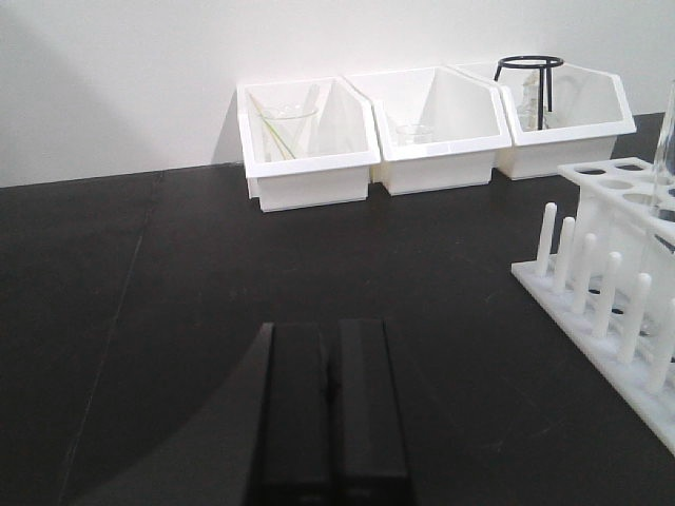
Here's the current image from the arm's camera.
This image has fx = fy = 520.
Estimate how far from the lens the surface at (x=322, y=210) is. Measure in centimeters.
About 63.3 centimeters.
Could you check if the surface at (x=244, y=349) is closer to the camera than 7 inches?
No
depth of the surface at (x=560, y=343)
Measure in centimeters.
Looks like 38.9 centimeters.
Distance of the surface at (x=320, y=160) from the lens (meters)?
Estimated at 0.594 meters.
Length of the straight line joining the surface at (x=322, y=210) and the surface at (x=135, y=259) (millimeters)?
220 millimeters
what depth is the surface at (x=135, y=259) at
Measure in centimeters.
About 54.7 centimeters from the camera.
